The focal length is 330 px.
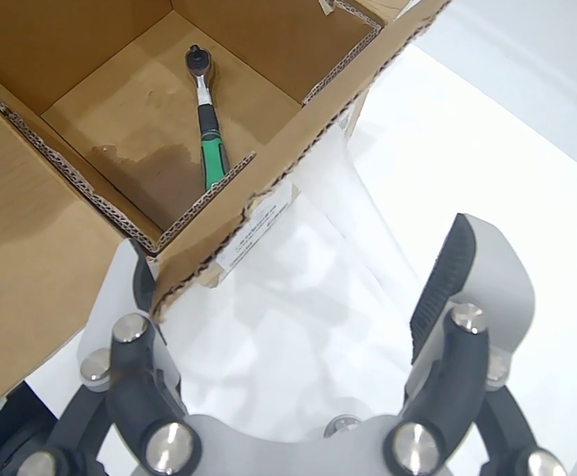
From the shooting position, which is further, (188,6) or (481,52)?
(481,52)

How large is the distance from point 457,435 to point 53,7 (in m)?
0.45

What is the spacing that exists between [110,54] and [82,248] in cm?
32.7

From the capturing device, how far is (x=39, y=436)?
679 millimetres

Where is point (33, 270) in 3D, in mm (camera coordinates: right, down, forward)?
(-138, 19, 182)

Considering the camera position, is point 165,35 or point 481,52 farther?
point 481,52

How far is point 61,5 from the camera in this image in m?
0.31

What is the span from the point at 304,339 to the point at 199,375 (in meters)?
0.11

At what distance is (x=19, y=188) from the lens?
0.19 metres

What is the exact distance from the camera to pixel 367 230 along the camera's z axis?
1.168ft

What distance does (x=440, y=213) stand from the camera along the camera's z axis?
1.180ft

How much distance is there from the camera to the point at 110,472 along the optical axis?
312mm

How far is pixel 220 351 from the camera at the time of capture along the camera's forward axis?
0.33 meters

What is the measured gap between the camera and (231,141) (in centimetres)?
37.4

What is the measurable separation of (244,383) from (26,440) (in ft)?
2.10

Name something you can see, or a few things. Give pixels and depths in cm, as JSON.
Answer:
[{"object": "green handle", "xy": [204, 123], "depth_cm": 35.2}]

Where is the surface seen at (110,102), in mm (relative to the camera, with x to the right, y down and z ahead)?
(-216, -157, 387)

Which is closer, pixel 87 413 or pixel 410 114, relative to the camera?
pixel 87 413
